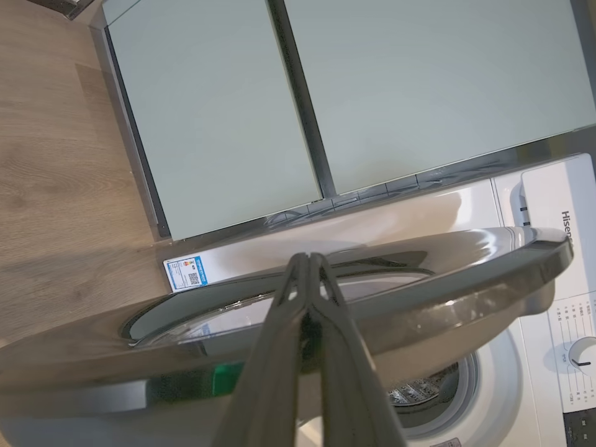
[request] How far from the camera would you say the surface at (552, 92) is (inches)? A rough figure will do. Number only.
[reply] 14
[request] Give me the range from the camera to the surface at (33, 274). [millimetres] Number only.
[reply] 535
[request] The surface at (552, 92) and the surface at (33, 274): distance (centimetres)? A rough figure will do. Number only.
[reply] 84
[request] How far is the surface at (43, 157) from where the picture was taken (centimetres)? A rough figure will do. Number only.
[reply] 59
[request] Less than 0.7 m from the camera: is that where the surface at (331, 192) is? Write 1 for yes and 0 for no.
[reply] 1
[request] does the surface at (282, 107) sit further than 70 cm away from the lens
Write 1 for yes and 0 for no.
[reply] 0
